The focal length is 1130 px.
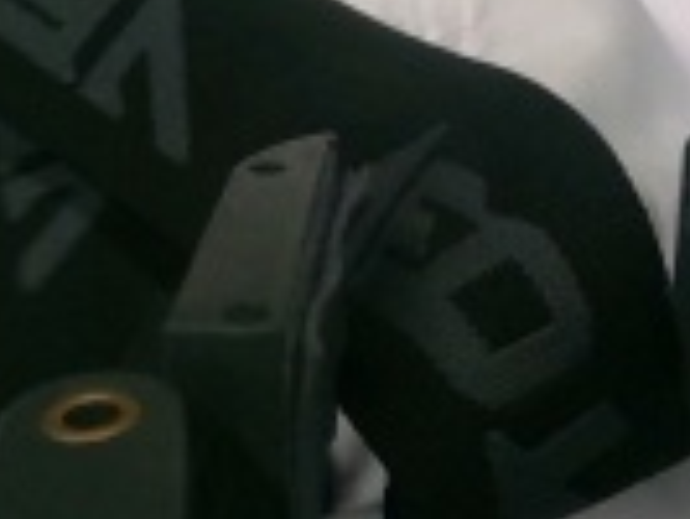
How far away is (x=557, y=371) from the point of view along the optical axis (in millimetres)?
99

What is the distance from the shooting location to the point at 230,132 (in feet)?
0.404

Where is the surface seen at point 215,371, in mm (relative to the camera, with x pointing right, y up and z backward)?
(-8, -7, -73)

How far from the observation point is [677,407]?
9.8cm

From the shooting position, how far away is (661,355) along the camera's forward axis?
98 mm

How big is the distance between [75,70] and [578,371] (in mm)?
72

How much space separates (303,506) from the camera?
77 mm

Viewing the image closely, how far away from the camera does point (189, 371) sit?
74 millimetres

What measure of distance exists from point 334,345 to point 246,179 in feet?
0.051

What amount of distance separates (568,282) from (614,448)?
1.5cm

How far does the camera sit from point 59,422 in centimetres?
7.0

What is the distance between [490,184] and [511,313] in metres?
0.013

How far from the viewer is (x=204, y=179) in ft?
0.404

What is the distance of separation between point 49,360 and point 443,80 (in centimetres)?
5.2

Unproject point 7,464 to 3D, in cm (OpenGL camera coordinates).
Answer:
(-1.9, -1.1, -6.6)

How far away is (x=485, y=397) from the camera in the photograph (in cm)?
10.0

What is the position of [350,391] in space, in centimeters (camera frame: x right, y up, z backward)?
(0.1, -1.2, -10.5)
